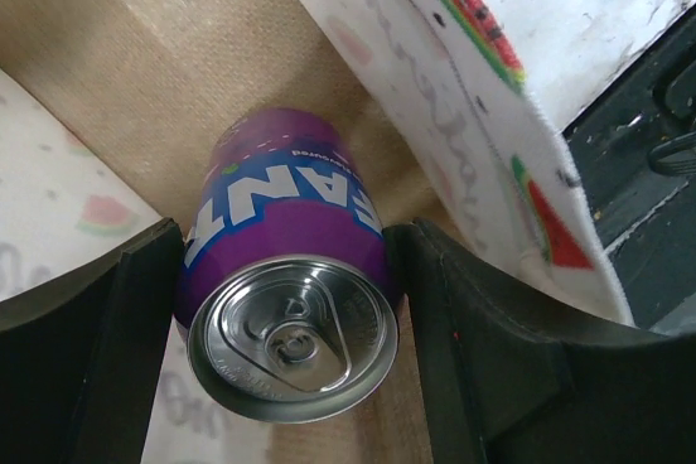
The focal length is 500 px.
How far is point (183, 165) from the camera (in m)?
0.233
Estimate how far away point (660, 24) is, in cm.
21.5
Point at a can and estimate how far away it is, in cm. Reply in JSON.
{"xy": [289, 290], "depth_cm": 11.5}
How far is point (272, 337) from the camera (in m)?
0.116
